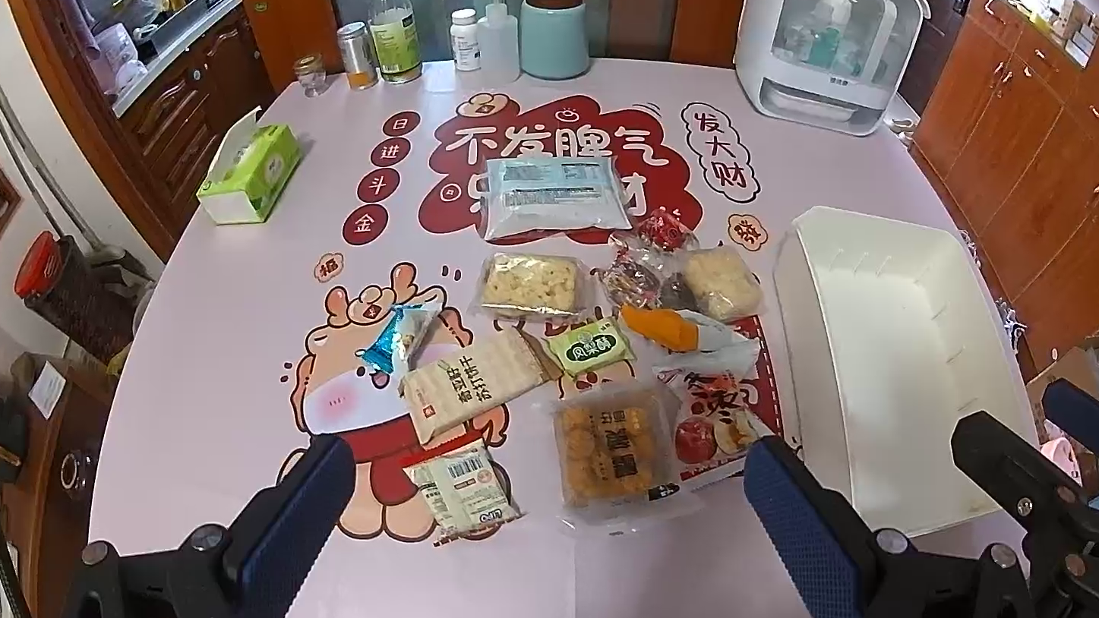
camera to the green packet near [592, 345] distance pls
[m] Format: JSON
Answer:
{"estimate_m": 0.396}
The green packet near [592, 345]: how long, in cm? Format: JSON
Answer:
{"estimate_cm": 6.2}
